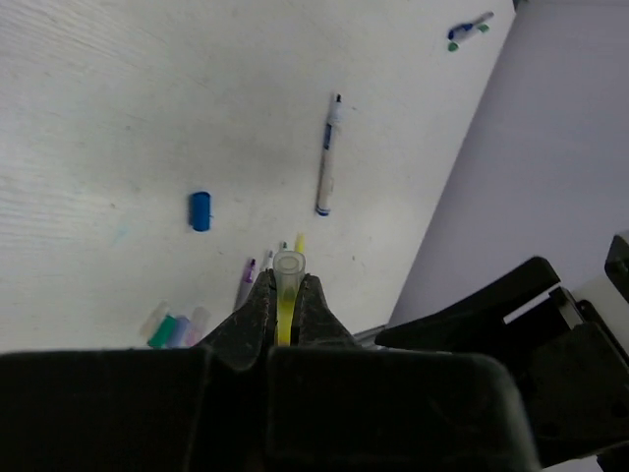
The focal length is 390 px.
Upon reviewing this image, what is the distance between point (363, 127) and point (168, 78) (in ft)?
0.883

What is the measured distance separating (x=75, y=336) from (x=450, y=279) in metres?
0.727

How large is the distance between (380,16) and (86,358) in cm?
47.1

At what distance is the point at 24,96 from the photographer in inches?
8.22

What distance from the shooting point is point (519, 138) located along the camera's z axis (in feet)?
2.479

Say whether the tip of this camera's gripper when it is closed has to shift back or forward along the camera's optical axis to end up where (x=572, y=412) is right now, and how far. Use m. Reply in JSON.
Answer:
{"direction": "forward", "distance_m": 0.055}

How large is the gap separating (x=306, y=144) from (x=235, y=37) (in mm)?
136

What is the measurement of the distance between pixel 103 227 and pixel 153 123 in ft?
0.269

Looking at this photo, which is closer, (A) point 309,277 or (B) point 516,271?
(A) point 309,277

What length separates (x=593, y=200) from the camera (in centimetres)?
68.7

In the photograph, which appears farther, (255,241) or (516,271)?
(255,241)

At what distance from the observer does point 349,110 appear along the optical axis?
17.34 inches

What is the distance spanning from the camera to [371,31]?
0.414 metres

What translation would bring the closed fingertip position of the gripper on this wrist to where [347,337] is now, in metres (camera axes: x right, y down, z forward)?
(0.014, 0.005, -0.064)

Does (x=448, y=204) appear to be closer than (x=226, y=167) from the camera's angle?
No

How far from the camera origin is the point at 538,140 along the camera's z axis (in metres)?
0.738

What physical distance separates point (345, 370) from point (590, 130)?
0.858 meters

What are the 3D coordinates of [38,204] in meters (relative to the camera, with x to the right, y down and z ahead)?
(-0.165, -0.022, 0.235)

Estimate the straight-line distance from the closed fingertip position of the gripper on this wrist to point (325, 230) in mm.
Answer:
357

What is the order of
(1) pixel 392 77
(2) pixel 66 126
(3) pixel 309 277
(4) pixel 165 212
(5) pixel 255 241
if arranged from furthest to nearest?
(1) pixel 392 77, (5) pixel 255 241, (4) pixel 165 212, (2) pixel 66 126, (3) pixel 309 277

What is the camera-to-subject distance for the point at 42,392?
3.2cm

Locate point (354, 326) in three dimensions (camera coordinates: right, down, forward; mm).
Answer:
(87, 160, 708)

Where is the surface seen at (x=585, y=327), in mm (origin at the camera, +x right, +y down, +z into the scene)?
(162, 51, 222)

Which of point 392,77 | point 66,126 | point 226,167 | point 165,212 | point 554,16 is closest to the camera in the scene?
point 66,126

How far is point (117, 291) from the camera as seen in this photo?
0.301 metres

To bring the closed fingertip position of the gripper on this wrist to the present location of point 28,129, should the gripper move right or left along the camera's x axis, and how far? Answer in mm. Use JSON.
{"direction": "left", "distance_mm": 152}

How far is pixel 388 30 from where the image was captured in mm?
437
